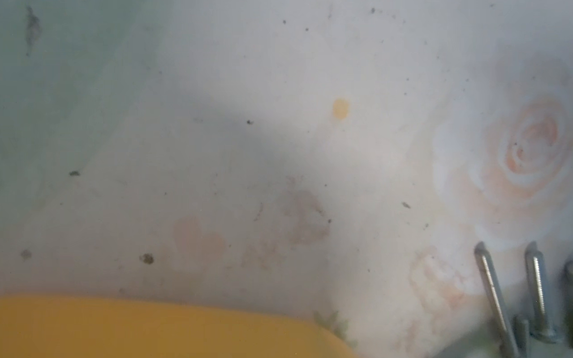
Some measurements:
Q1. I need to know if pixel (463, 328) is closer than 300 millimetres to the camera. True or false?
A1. true

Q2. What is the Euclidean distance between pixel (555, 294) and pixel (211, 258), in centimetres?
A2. Around 15.3 centimetres, point to point.

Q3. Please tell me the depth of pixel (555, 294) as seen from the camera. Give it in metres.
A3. Maybe 0.144 metres.

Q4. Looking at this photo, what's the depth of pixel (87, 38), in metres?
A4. Pixel (87, 38) sits about 0.068 metres away.

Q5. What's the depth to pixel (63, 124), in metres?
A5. 0.070 metres.

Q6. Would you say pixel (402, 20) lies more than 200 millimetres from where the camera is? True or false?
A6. false

